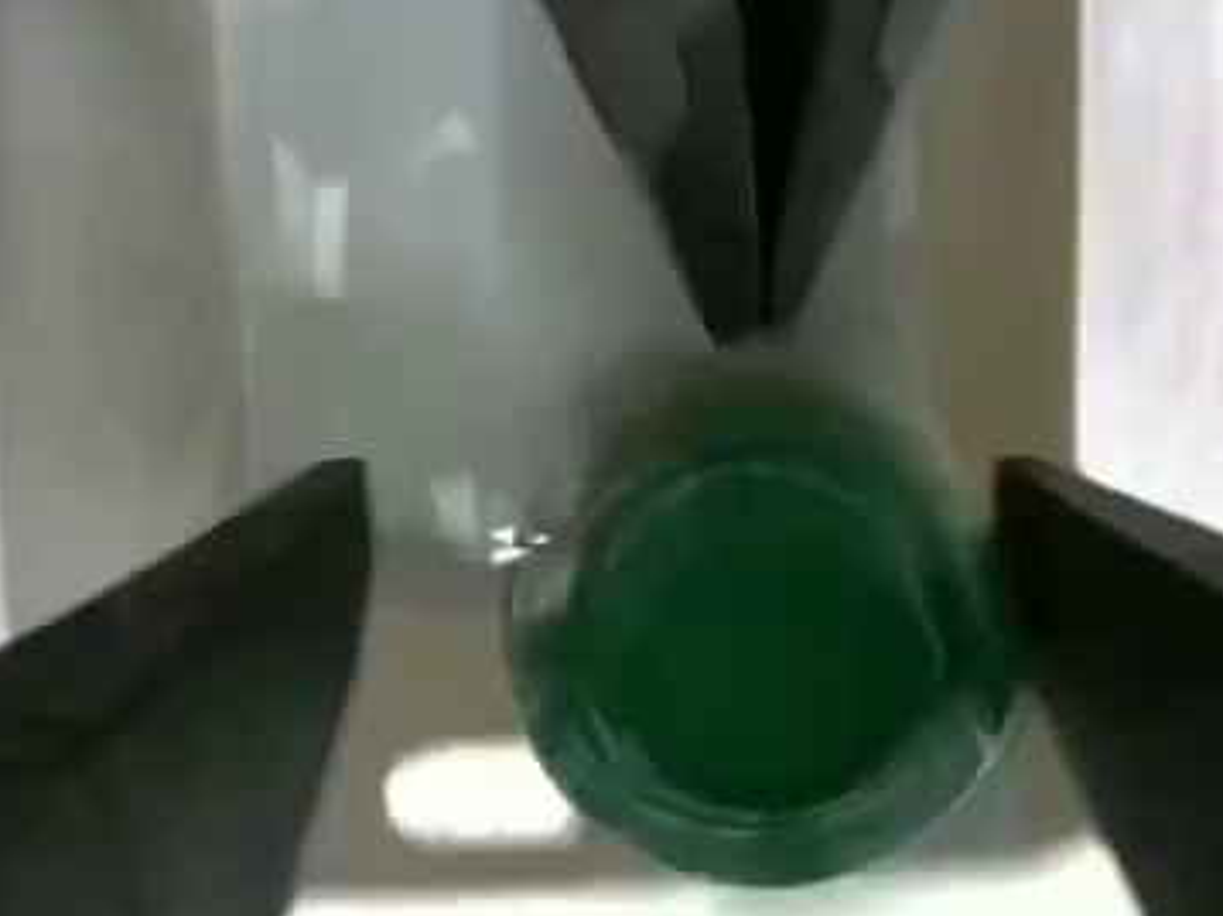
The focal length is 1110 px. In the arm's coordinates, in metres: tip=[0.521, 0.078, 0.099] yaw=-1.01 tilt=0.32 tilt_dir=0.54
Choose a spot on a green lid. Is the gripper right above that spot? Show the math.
Green lid: at (756, 637)
Spot straight below the gripper: (680, 504)
Error right in the picture ≈ 0.006 m
Error up in the picture ≈ -0.012 m
Picture right, in the arm's axes = (cos(yaw), sin(yaw)) = (cos(-1.01), sin(-1.01)) = (0.532, -0.847)
Picture up, in the arm's axes = (-sin(yaw), cos(yaw)) = (0.847, 0.532)
Move = error right · picture right + error up · picture up = 0.006 · (0.532, -0.847) + (-0.012) · (0.847, 0.532) = (-0.007, -0.011) m
Goal = tip + move = (0.521, 0.078) + (-0.007, -0.011) = (0.514, 0.067) m
Length of the move = √((-0.007)² + (-0.011)²) = 0.013 m
Lined up (within 0.02 m)? 0.013 < 0.02, so yes
